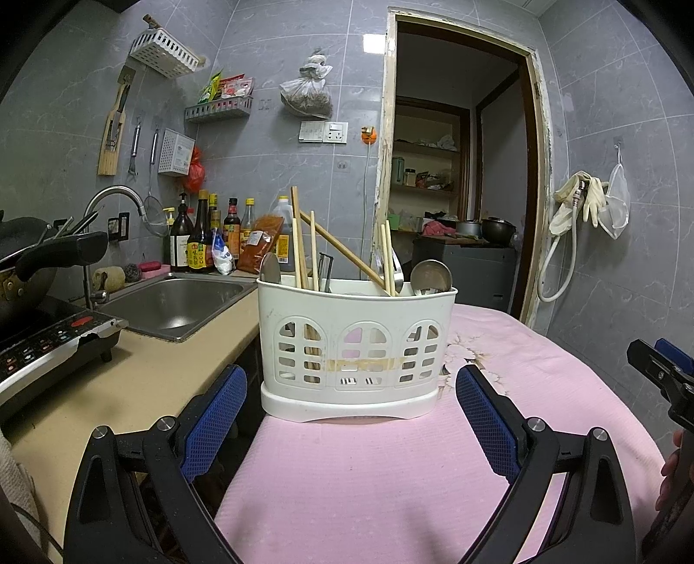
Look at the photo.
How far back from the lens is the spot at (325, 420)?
0.235 m
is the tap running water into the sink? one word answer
no
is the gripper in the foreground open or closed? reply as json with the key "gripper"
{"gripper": "open"}
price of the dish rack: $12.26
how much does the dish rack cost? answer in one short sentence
the dish rack costs $12.26.
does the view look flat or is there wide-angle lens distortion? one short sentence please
there's clear wide-angle distortion, with dark curved corners at the edges of the picture.
